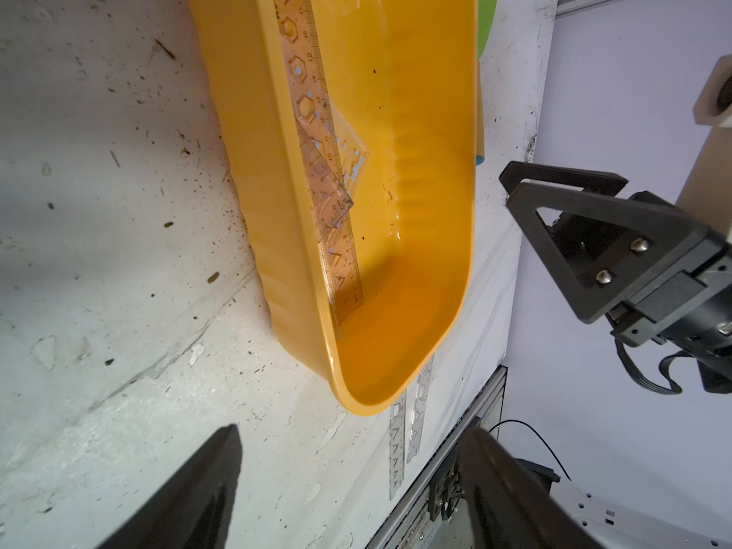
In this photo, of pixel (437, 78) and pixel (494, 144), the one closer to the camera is pixel (437, 78).
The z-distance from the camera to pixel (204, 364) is 158 millimeters.
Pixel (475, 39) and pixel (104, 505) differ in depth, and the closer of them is pixel (104, 505).
